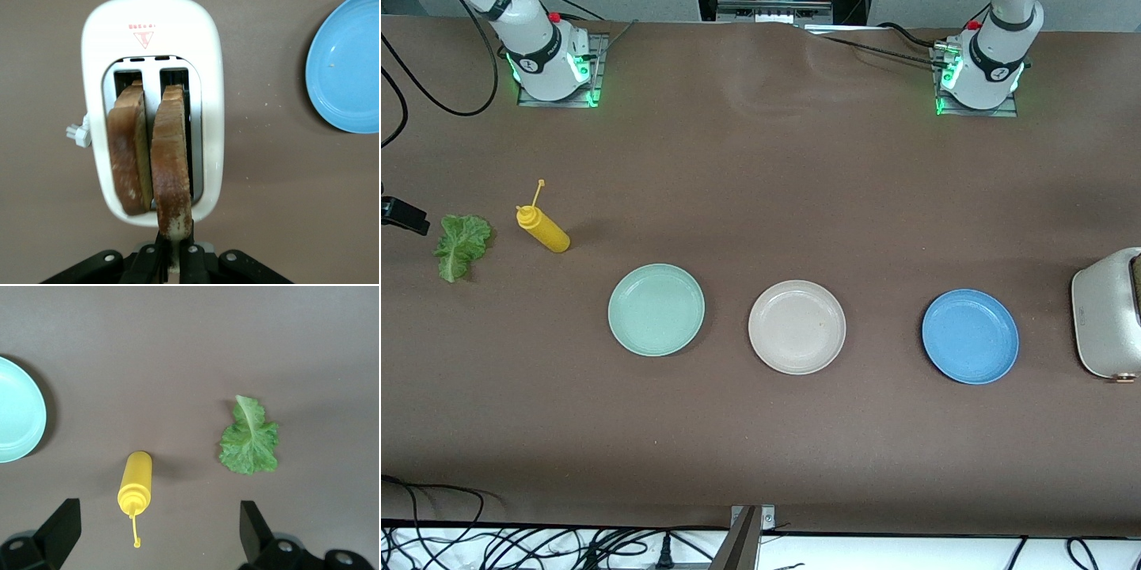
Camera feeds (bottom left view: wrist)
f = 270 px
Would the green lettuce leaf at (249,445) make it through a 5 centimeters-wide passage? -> nope
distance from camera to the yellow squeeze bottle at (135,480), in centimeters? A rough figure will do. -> 40 centimeters
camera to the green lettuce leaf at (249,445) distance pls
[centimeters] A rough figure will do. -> 50 centimeters
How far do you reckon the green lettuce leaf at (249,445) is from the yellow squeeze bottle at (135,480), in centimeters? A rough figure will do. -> 22 centimeters
